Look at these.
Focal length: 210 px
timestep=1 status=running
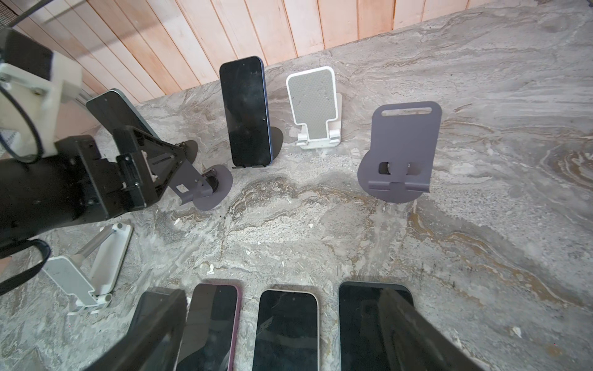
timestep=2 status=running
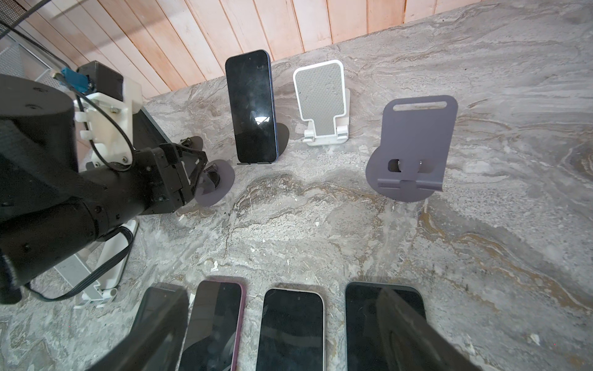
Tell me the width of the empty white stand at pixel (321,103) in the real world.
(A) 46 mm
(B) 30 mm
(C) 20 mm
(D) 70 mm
(D) 70 mm
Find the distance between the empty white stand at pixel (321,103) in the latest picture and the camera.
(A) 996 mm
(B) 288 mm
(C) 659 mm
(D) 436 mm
(B) 288 mm
